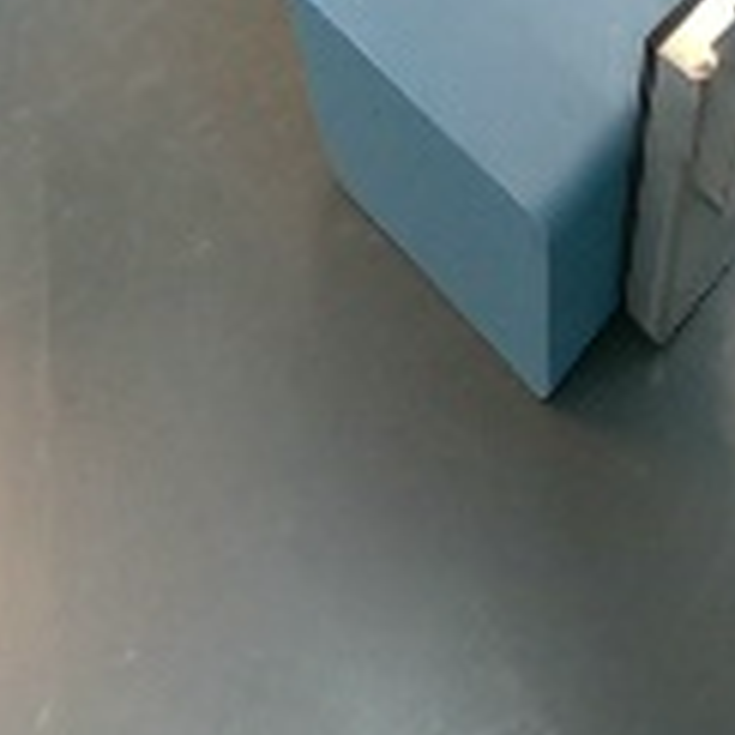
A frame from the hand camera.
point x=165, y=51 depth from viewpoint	17.5 centimetres
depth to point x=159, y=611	13.1 centimetres
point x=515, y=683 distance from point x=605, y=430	2.9 centimetres
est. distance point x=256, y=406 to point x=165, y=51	6.2 centimetres
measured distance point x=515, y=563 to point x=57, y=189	9.3 centimetres
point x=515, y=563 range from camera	12.4 centimetres
